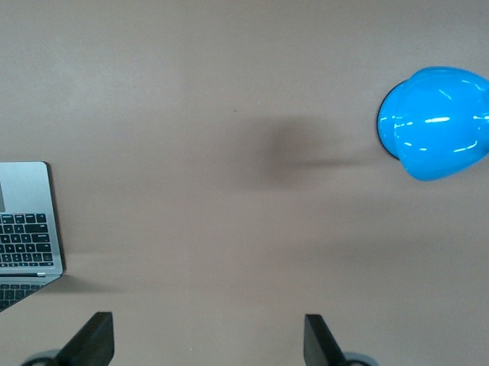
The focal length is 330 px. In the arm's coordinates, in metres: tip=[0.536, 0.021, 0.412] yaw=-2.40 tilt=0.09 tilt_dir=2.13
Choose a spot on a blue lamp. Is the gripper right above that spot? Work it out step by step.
Blue lamp: pixel (439, 119)
Going straight down, the gripper lands at: (228, 189)
Gap right in the image ≈ 0.213 m
Gap up in the image ≈ 0.106 m
Image right, in the arm's axes = (cos(yaw), sin(yaw)) = (cos(-2.40), sin(-2.40)) = (-0.737, -0.675)
Image up, in the arm's axes = (-sin(yaw), cos(yaw)) = (0.675, -0.737)
Move = gap right × image right + gap up × image up = 0.213 × (-0.737, -0.675) + 0.106 × (0.675, -0.737) = (-0.085, -0.222) m
Target = tip + move = (0.536, 0.021) + (-0.085, -0.222) = (0.451, -0.201) m
Length of the move = √((-0.085)² + (-0.222)²) = 0.238 m
Lined up (within 0.02 m)? 0.238 ≥ 0.02, so no
